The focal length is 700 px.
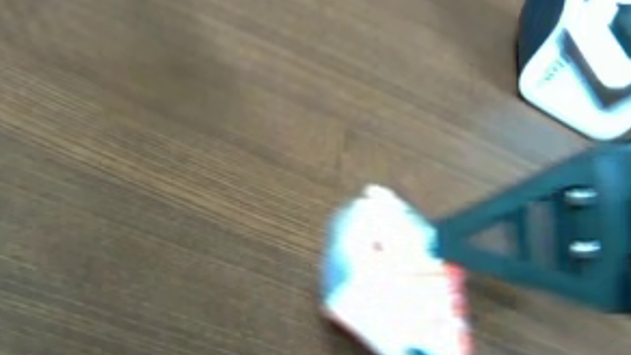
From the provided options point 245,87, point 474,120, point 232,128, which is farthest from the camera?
point 474,120

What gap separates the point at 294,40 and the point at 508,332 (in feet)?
0.651

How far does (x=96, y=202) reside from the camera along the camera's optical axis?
0.268 m

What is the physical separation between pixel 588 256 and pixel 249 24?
21.9 cm

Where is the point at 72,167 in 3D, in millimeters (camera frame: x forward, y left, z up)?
(273, 97, 4)

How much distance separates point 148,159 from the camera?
296mm

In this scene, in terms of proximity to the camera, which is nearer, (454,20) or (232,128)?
(232,128)

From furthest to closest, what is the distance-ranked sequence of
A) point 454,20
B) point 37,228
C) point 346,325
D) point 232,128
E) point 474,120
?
point 454,20 → point 474,120 → point 232,128 → point 346,325 → point 37,228

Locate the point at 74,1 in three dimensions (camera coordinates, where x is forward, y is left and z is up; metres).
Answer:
(0.340, 0.118, 0.086)

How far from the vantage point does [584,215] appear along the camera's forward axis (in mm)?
284

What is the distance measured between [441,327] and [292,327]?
5.9cm

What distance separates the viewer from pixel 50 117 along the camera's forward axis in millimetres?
285

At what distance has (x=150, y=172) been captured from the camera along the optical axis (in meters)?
0.292

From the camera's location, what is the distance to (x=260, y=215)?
308 millimetres

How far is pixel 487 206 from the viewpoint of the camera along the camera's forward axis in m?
0.306

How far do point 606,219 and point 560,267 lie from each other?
0.025 m

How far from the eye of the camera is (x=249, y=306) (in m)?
0.273

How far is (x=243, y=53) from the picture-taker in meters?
0.379

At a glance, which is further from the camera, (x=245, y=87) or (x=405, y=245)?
(x=245, y=87)

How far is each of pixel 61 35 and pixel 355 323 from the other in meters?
0.186

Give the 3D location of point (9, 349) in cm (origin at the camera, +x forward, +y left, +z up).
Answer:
(21.3, 9.8, -5.5)

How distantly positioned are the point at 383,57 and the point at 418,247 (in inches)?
7.00

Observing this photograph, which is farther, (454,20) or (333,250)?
(454,20)
